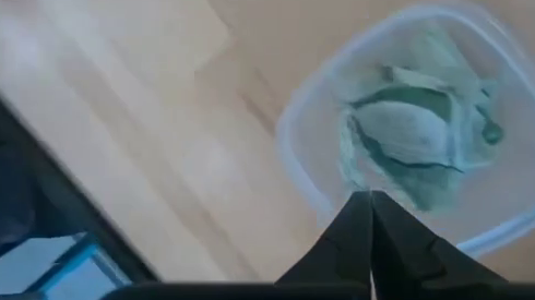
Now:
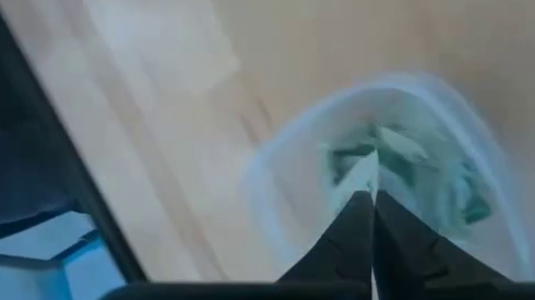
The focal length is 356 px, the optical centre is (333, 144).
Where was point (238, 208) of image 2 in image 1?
[249, 188]
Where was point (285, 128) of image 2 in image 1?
[290, 96]
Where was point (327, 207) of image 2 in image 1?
[343, 169]
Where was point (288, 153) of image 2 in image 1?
[296, 121]
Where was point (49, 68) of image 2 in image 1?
[7, 77]
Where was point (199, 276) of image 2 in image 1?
[215, 265]
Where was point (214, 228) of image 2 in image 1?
[225, 213]
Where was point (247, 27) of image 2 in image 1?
out of view
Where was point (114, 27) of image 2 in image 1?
[79, 20]
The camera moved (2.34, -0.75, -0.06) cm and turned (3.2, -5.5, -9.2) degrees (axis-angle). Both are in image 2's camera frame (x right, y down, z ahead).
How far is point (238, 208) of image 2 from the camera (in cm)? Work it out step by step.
In image 1: (249, 188)
Lens distortion: small
Corrected for the turn = (249, 188) rotated by (-3.2, 5.5, 9.2) degrees = (276, 196)
Shift in x = 276 − 238 = 38 px
Pixels from centre = 276 − 333 = -57 px
Depth = (focal length × move right − pixels from centre × move ahead) / shift = (356 × 2.34 − (-57) × (-0.06)) / 38 = (833.04 − 3.42) / 38 = 829.62 / 38 = 21.8 cm
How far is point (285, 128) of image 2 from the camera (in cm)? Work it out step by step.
In image 1: (290, 96)
Lens distortion: small
Corrected for the turn = (290, 96) rotated by (-3.2, 5.5, 9.2) degrees = (331, 113)
Shift in x = 331 − 285 = 46 px
Pixels from centre = 331 − 333 = -2 px
Depth = (focal length × move right − pixels from centre × move ahead) / shift = (356 × 2.34 − (-2) × (-0.06)) / 46 = (833.04 − 0.12) / 46 = 832.92 / 46 = 18.1 cm
